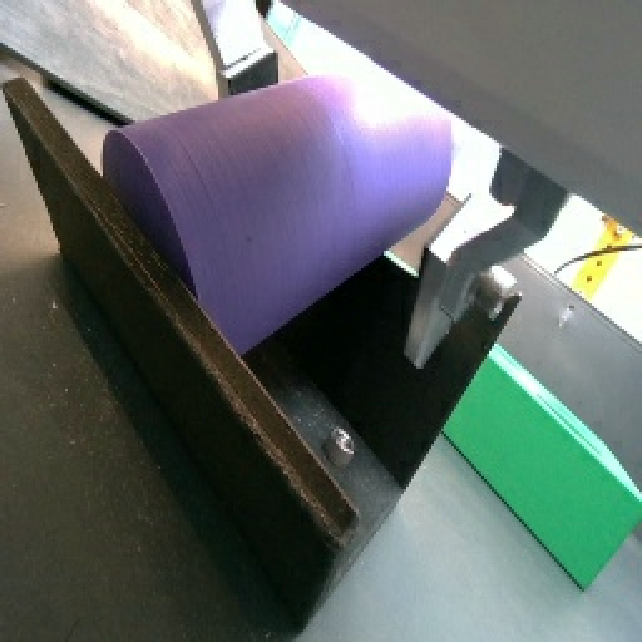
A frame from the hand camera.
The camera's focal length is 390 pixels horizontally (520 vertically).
the point at 114,455 camera distance: 9 centimetres
measured distance the point at 234,563 to the fixture at pixel 176,352: 4 centimetres
which farther the point at 425,209 vs the point at 181,239: The point at 425,209
nearest pick (the point at 101,31, the fixture at pixel 176,352): The fixture at pixel 176,352
sensor-to-point at 234,563 distance: 9 centimetres
